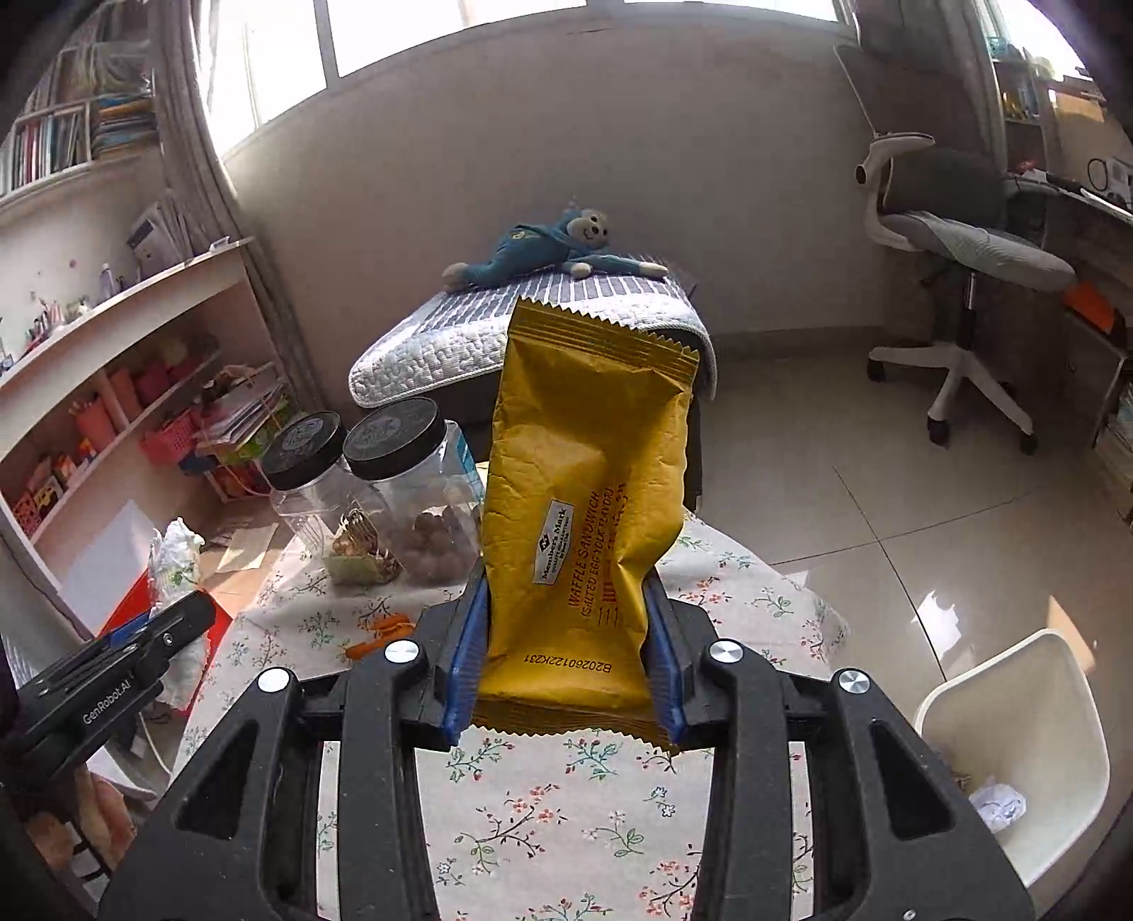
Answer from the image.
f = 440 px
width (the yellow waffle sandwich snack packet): 4.9 centimeters
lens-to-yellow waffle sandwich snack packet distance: 11.1 centimeters
